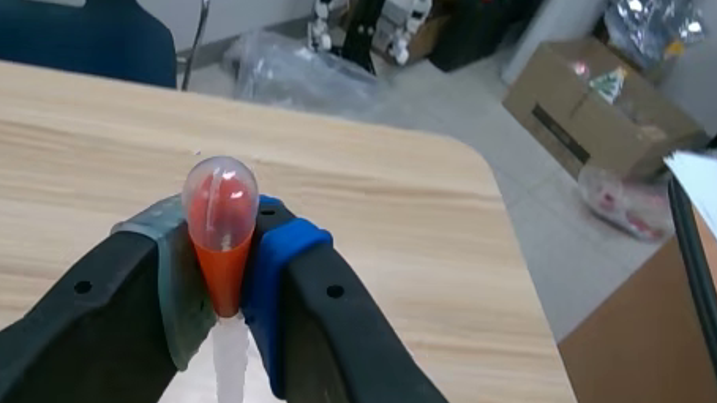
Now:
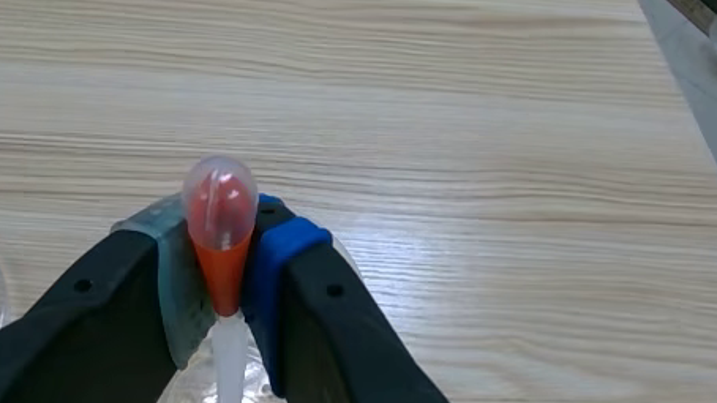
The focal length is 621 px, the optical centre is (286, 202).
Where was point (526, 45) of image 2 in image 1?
[412, 211]
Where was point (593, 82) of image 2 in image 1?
[459, 243]
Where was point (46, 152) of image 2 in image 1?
[46, 277]
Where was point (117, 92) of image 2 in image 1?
[102, 232]
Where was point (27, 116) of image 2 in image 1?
[31, 247]
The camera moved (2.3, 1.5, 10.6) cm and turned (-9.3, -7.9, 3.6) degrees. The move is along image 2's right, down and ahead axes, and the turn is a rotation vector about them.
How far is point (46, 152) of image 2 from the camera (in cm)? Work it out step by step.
In image 1: (46, 277)
Lens distortion: small
Corrected for the turn = (46, 277) rotated by (9.3, 7.9, -3.6) degrees = (143, 186)
Parallax in x = 143 - 46 = 97 px
Pixels from centre = 143 - 286 = -143 px
Depth = (focal length * move right - pixels from centre * move ahead) / parallax = (621 * 2.3 - (-143) * 10.6) / 97 = (1428.3 - (-1515.8)) / 97 = 2944.1 / 97 = 30.4 cm
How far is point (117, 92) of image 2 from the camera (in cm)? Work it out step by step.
In image 1: (102, 232)
Lens distortion: small
Corrected for the turn = (102, 232) rotated by (9.3, 7.9, -3.6) degrees = (191, 140)
Parallax in x = 191 - 117 = 74 px
Pixels from centre = 191 - 286 = -95 px
Depth = (focal length * move right - pixels from centre * move ahead) / parallax = (621 * 2.3 - (-95) * 10.6) / 74 = (1428.3 - (-1007)) / 74 = 2435.3 / 74 = 32.9 cm
